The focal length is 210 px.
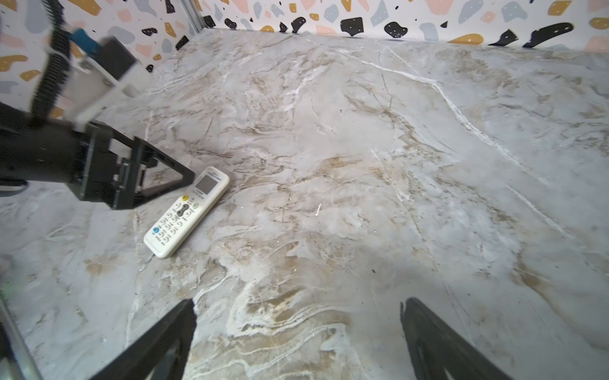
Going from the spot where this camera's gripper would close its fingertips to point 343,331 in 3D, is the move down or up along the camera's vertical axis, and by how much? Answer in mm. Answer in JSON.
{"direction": "down", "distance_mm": 81}

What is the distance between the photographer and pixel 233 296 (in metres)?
0.25

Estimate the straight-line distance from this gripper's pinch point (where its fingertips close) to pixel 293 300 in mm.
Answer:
152

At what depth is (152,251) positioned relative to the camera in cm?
27.8

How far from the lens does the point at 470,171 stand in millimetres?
267

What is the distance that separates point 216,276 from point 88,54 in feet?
0.80

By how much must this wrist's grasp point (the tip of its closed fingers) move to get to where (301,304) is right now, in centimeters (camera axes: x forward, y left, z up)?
(13.4, -0.3, -6.6)

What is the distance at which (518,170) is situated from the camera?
0.841 feet

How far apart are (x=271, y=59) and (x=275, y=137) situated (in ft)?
0.81

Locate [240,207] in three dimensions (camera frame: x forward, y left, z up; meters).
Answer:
(0.309, 0.086, -0.027)

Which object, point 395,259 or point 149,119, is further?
point 149,119

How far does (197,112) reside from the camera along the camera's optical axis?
0.45 m

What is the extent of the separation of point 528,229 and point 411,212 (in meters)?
0.11

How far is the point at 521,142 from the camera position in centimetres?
27.4

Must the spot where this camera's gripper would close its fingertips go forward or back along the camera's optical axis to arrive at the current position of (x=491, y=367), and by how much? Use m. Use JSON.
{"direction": "back", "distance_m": 0.035}

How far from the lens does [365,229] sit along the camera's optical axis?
255 millimetres

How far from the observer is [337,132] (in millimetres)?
345

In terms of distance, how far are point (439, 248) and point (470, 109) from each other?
0.22m

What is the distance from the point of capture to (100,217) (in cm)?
35.4

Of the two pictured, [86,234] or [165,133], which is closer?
[86,234]

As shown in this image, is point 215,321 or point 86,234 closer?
point 215,321

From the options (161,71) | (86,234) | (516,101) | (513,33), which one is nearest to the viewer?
(516,101)

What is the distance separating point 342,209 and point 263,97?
0.28 m

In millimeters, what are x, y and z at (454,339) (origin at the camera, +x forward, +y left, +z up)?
(69, -50, -46)

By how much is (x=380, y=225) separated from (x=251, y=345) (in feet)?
0.61

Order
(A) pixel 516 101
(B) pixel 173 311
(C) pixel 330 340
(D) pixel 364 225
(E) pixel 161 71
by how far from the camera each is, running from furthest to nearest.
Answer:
(E) pixel 161 71, (A) pixel 516 101, (D) pixel 364 225, (C) pixel 330 340, (B) pixel 173 311

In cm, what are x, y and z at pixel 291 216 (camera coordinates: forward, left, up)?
(28.4, 1.0, -3.5)
